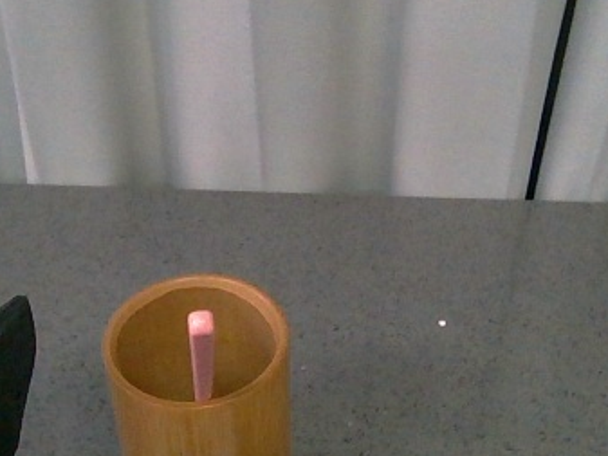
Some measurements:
Operator: Would the gripper still be short of the holder located at (197, 435) after advancing 7 centimetres in the direction it points? (yes/no)
Robot: yes
Operator: up/down in my cam frame to face the holder located at (197, 435)
Robot: down
Operator: The gripper needs to line up with the holder located at (197, 435); what side-to-side move does that take (centimeters)?
Robot: 3.2 centimetres left
